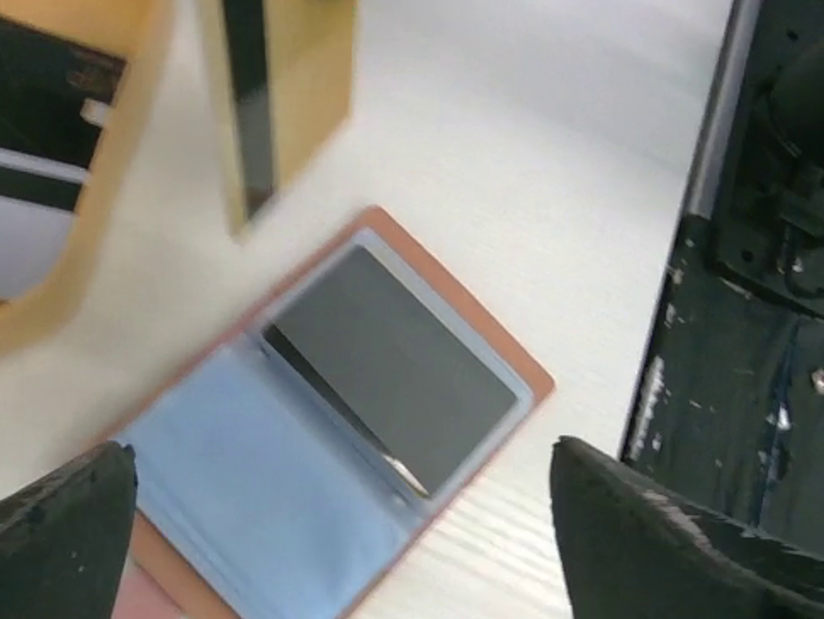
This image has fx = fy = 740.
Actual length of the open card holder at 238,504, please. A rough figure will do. about 137 millimeters
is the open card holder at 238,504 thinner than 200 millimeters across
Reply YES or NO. YES
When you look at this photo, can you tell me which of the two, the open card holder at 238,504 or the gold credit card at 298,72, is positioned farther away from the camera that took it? the open card holder
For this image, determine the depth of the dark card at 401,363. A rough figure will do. about 272 millimeters
